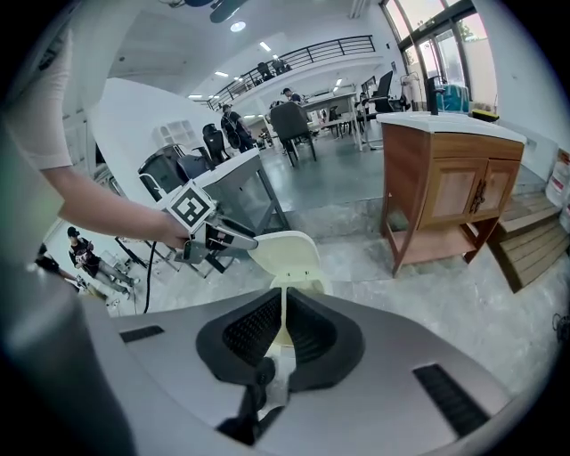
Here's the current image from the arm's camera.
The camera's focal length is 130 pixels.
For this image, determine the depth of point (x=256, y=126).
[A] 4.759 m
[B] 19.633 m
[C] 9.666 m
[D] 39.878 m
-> A
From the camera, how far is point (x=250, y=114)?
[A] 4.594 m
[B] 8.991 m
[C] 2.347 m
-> A
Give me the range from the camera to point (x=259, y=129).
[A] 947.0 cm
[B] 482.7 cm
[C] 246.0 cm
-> B
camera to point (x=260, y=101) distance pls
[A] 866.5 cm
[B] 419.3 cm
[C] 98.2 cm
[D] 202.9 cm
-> B
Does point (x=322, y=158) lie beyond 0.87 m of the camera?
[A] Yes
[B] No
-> A
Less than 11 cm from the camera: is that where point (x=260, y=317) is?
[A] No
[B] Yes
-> B
